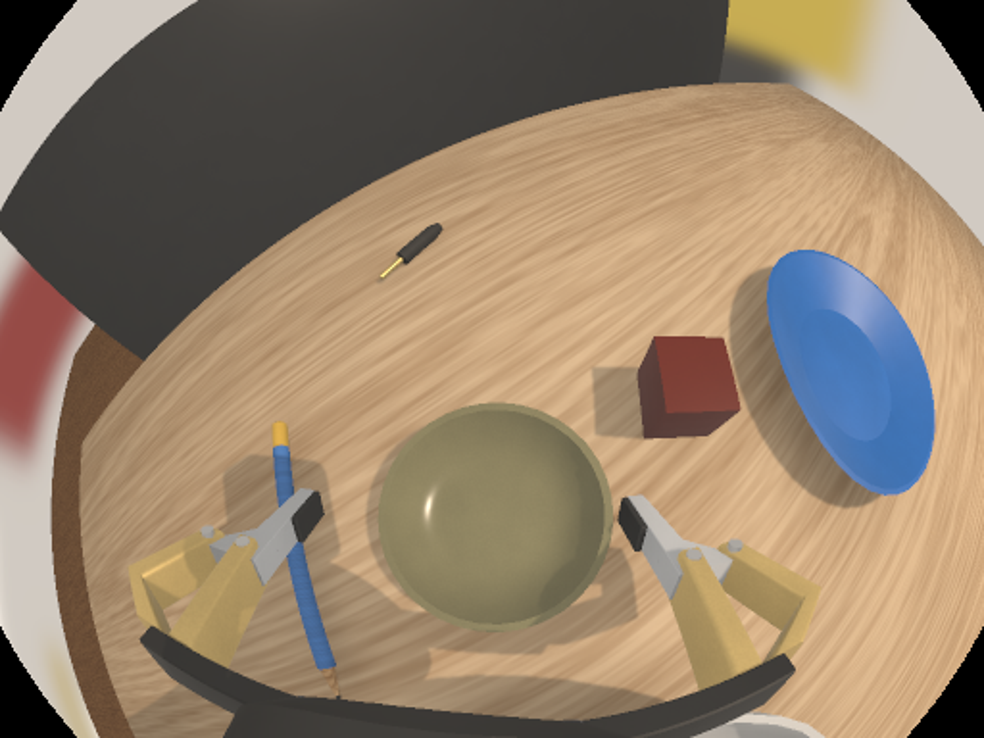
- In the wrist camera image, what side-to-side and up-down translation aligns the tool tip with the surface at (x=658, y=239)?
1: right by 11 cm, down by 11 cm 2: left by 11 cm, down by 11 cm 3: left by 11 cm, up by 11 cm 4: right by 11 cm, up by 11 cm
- 4: right by 11 cm, up by 11 cm
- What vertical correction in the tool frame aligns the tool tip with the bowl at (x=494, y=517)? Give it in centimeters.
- Down by 1 cm.
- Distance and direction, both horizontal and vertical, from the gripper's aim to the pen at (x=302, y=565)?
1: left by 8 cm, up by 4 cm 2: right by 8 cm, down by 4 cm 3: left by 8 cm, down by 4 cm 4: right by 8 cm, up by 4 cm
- 3: left by 8 cm, down by 4 cm
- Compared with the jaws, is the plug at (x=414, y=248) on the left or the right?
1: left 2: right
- 1: left
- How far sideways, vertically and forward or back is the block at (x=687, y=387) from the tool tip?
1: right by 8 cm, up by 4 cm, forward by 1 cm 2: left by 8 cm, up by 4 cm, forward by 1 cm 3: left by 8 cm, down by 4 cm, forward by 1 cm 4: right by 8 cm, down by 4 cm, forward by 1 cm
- 1: right by 8 cm, up by 4 cm, forward by 1 cm
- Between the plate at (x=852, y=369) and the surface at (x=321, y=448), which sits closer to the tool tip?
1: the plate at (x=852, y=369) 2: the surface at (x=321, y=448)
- 2: the surface at (x=321, y=448)
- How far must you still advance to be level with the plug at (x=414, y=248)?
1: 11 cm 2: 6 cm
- 1: 11 cm
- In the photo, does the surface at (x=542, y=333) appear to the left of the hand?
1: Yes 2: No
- 2: No
